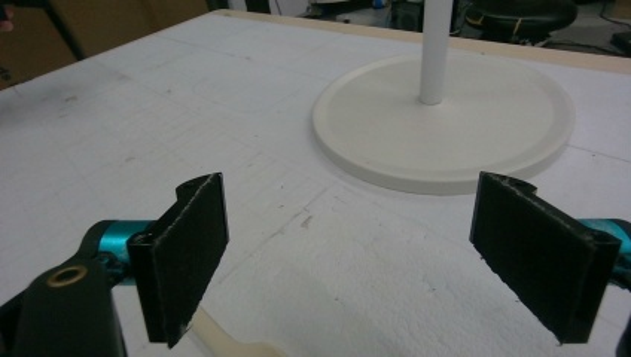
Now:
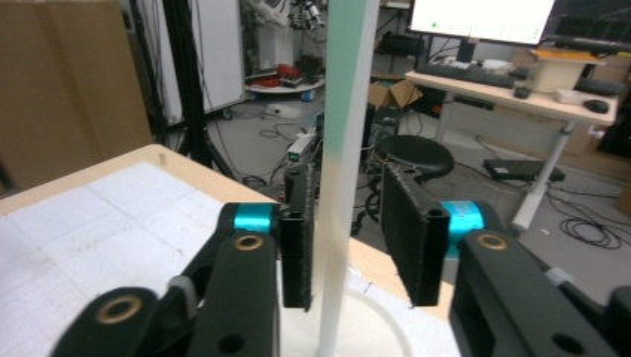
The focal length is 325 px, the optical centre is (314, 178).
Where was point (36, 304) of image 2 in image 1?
[115, 100]
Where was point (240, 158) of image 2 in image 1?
hidden
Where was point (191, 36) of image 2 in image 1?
out of view
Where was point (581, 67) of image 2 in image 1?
out of view
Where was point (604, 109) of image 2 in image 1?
out of view
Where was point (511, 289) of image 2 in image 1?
on the gripper
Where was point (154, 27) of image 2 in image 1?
out of view
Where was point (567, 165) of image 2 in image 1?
out of view
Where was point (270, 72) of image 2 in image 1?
out of view
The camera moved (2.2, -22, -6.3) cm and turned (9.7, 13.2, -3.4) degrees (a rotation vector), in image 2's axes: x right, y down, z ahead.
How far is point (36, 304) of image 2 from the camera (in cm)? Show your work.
Same point in image 1: (115, 100)
Lens distortion: small
With the camera's turn undone = (115, 100) rotated by (-9.7, -13.2, 3.4) degrees = (7, 132)
Parallax in y = 132 - 304 = -172 px
Pixels from centre = 132 - 178 = -46 px
Depth = (focal length · move down - pixels from centre · move ahead) / parallax = (325 · (-22) - (-46) · (-6.3)) / (-172) = (-7150 - 289.8) / (-172) = -7439.8 / (-172) = 43.3 cm
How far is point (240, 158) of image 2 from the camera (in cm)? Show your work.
Same point in image 1: hidden, so can't triangulate
Depth ≈ 211.3 cm
